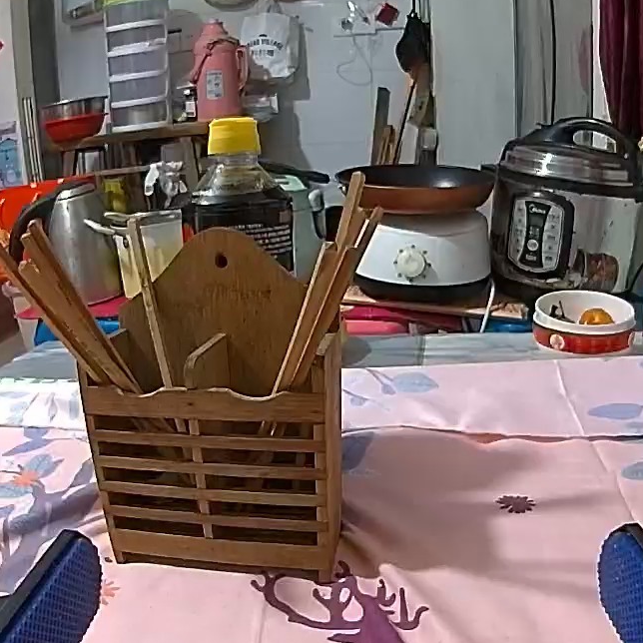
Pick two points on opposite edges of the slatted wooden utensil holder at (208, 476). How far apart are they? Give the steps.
True span ≈ 20.3 cm
Opposite edges: (211, 232), (211, 567)
Span in pixels = 567 - 232 = 335 px
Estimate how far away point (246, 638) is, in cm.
29.5
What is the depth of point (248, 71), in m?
1.990
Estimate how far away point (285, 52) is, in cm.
213.0
